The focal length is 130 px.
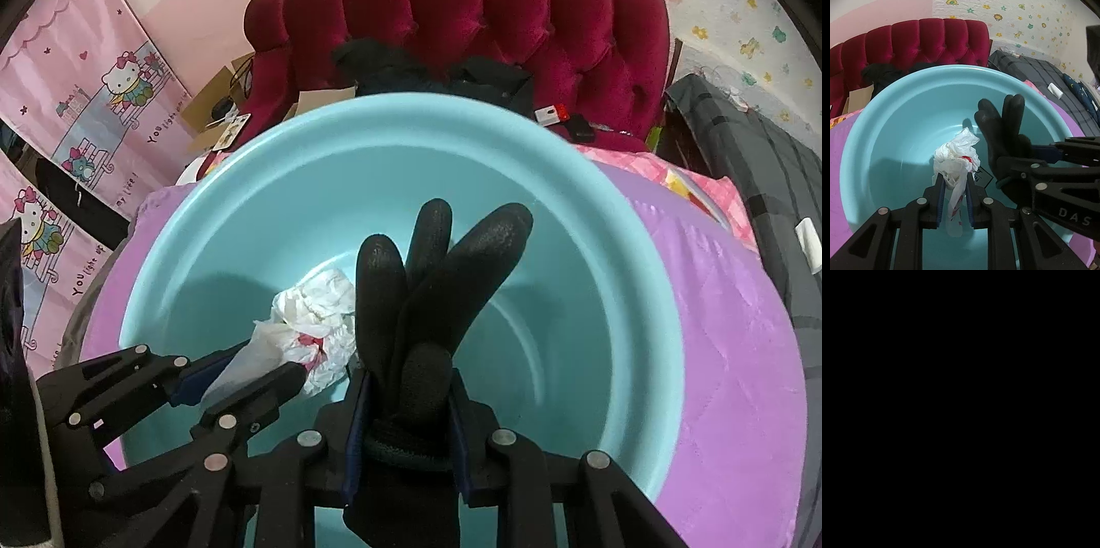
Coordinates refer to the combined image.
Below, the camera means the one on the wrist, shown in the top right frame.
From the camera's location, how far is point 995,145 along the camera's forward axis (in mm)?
130

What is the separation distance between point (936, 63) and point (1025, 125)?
83.1 cm

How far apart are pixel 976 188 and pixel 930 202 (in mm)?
36

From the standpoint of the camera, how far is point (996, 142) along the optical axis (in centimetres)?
13.1

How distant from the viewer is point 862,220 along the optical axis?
0.06 meters

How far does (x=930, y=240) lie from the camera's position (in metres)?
0.10

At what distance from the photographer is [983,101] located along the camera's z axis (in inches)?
6.38

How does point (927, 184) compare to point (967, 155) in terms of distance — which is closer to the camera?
point (967, 155)

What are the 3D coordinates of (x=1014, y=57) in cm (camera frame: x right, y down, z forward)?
(48.6, -74.0, 99.5)

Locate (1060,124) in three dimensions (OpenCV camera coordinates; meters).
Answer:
(0.140, -0.019, 0.147)

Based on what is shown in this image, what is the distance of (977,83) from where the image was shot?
0.617ft

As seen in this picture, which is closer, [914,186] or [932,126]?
[914,186]

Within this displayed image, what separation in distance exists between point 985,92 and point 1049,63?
1.91 metres

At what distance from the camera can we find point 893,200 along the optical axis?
0.11 metres

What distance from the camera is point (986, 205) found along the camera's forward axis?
7.0 centimetres

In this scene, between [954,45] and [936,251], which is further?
[954,45]

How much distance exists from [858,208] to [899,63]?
88.3cm

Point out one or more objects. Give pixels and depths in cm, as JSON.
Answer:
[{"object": "crumpled white plastic bag", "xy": [955, 158], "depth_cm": 12.2}, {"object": "teal basin", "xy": [858, 145], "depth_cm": 9.0}]
